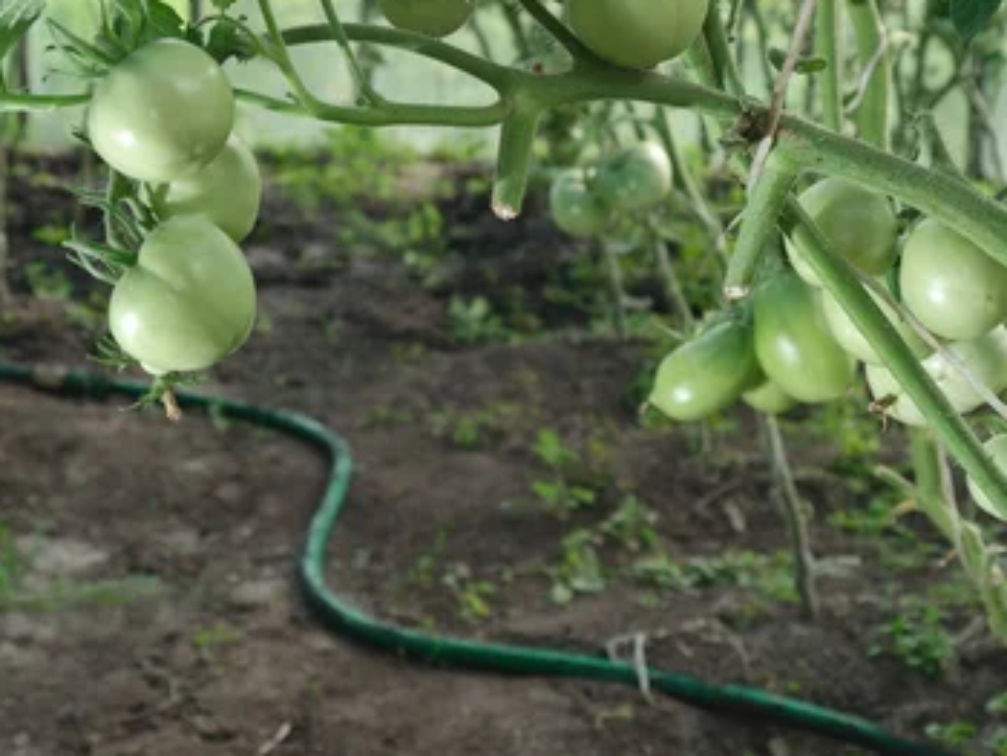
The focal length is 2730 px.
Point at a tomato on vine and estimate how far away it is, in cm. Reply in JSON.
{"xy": [185, 297], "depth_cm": 99.2}
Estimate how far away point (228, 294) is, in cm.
99.8
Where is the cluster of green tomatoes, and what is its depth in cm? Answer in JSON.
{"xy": [179, 205], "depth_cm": 103.1}
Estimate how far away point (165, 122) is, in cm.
94.9
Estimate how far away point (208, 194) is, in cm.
102.6
